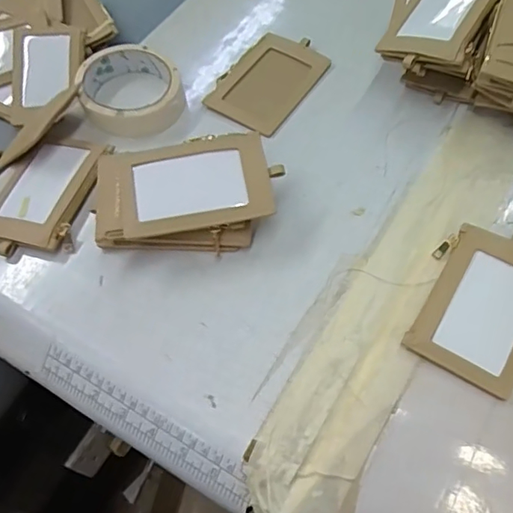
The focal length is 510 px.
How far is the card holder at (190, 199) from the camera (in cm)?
37.8
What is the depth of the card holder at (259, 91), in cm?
47.1
